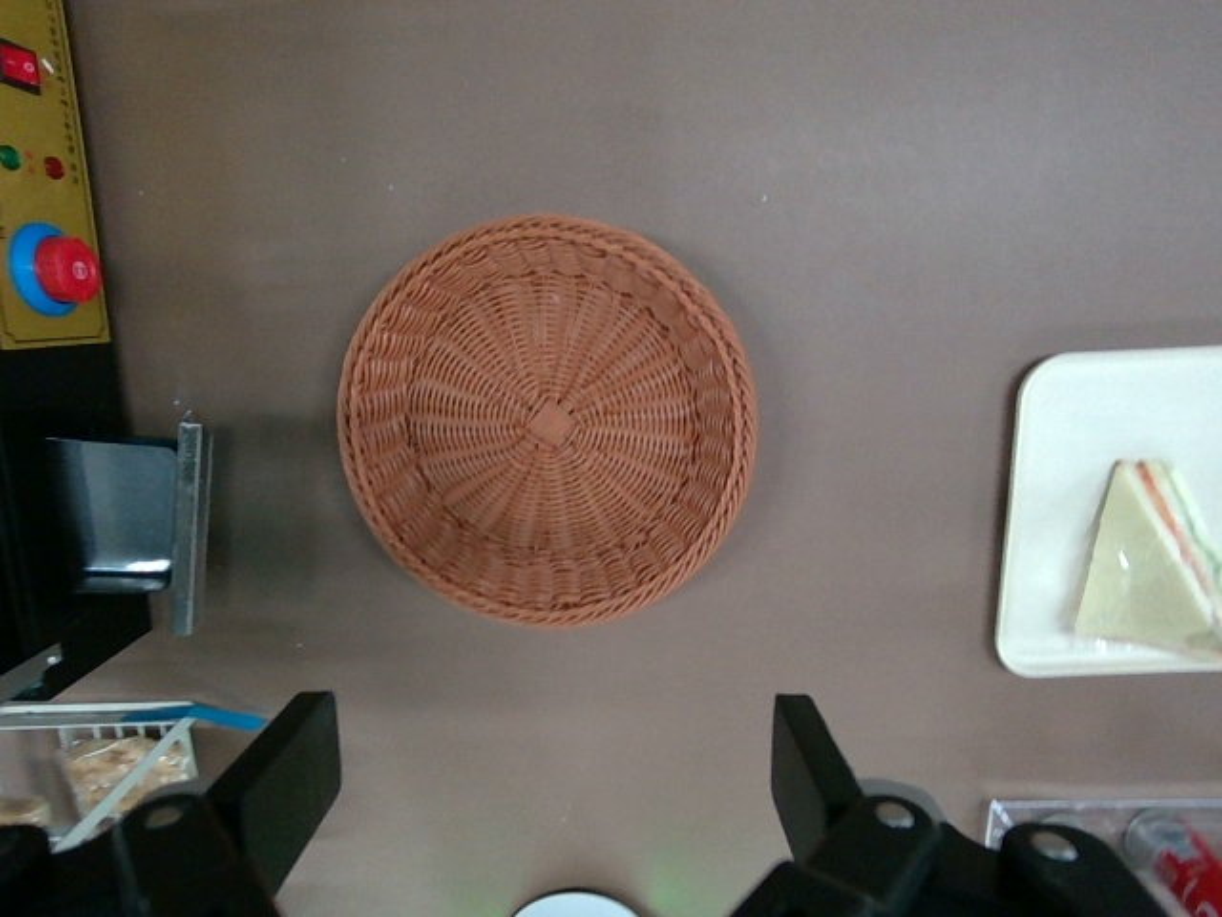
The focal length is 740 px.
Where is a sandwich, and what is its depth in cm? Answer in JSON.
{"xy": [1146, 581], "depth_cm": 59.1}
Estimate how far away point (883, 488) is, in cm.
58.0
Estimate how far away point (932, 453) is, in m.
0.572
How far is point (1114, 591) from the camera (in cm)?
59.4
